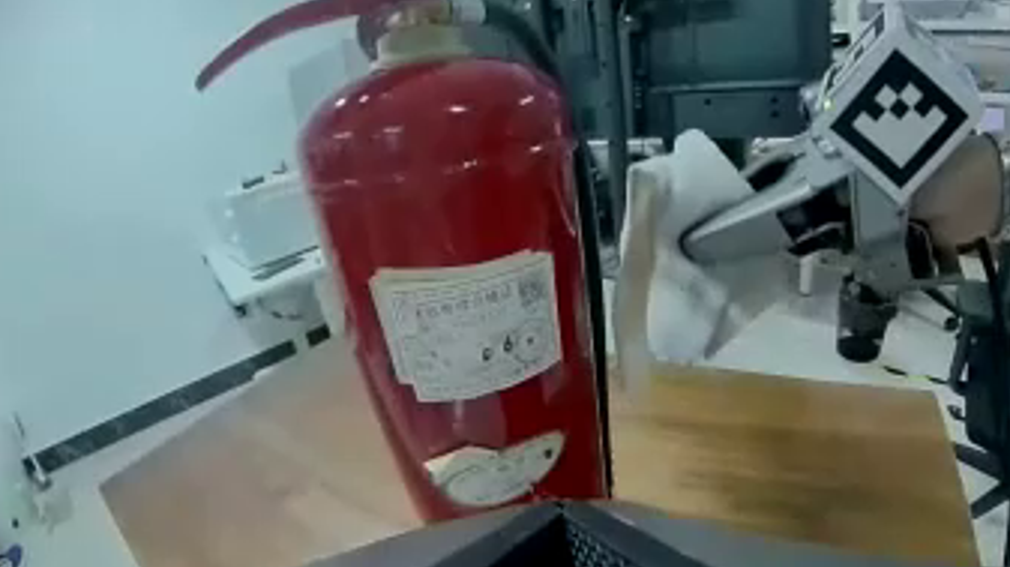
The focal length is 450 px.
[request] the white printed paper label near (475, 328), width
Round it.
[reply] around 7 cm
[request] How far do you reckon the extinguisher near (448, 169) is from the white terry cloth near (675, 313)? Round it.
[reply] around 21 cm
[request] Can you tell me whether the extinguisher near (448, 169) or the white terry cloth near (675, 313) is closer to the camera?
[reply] the extinguisher
